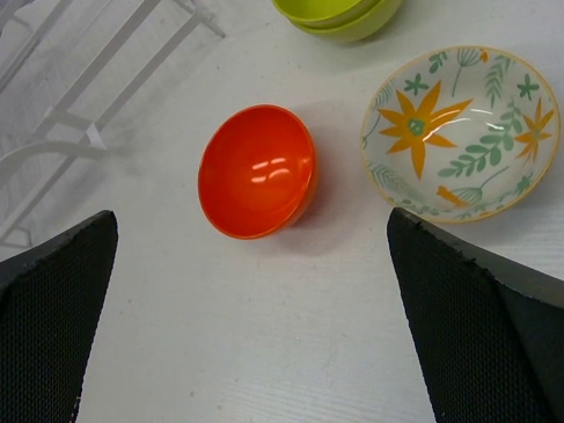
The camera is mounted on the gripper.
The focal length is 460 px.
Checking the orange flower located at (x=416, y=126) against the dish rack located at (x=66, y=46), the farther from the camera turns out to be the dish rack.
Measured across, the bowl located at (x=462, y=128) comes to twelve centimetres.
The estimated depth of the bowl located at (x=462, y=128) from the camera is thirty-three centimetres.
